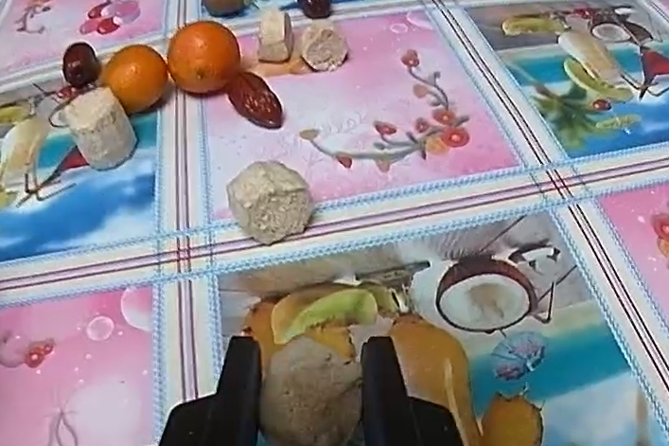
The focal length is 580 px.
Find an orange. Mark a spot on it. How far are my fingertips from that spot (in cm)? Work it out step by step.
Where the fingertips would meet: pixel (310, 370), depth ≈ 12.9 cm
Orange: pixel (204, 48), depth ≈ 23.2 cm
Forward = object depth - fingertip depth = 23.2 - 12.9 = 10.3 cm
Right of the fingertips ≈ -4.3 cm
Down from the fingertips ≈ -10.3 cm
Straight-line distance = √(forward² + right² + down²) = √(10.3² + (-4.3)² + (-10.3)²) = 15.2 cm
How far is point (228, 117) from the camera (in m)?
0.24
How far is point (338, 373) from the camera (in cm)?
11.4
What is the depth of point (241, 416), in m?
0.09
